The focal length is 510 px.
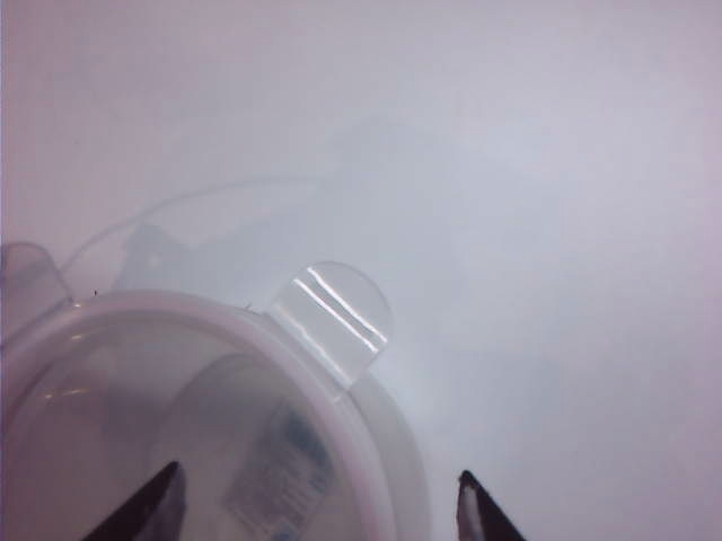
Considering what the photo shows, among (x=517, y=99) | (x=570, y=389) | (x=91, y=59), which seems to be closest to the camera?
(x=570, y=389)

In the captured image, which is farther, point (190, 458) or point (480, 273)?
point (190, 458)

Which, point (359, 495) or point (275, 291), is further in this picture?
point (275, 291)

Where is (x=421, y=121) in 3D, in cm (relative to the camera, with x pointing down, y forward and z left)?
(-7.2, 25.1, -2.6)

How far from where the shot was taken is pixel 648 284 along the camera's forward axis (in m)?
0.205

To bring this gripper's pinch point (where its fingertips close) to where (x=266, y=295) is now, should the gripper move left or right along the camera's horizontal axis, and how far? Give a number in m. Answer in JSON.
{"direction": "left", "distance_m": 0.042}

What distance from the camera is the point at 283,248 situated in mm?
261

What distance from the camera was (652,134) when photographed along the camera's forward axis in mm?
215

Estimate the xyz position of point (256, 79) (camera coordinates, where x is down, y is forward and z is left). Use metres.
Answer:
(-0.106, 0.288, 0.062)

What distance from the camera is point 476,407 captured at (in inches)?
8.52

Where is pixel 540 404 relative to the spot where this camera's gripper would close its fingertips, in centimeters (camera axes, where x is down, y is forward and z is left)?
(1.8, 11.3, -7.9)

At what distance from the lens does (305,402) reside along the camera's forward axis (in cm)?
23.8

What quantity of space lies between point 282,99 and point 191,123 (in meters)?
0.058

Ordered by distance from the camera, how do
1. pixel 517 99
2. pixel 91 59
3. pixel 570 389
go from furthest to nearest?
pixel 91 59 → pixel 517 99 → pixel 570 389

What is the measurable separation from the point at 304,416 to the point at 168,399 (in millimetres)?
74

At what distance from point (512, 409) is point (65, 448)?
0.213 meters

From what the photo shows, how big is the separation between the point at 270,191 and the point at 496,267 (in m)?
0.124

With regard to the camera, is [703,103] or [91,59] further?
[91,59]

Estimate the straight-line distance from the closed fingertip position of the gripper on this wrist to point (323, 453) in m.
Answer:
0.144

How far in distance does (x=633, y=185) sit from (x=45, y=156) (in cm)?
33.9

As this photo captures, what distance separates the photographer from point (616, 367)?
20.3cm

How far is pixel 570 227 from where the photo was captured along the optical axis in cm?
21.9

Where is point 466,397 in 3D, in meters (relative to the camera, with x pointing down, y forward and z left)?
(0.055, 0.219, -0.042)

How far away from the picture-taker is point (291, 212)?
26.4 centimetres

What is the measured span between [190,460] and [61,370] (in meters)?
0.081

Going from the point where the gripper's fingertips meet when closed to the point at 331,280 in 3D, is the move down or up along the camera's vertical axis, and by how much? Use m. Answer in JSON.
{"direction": "up", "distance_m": 0.032}

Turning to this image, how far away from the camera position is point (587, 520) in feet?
0.642
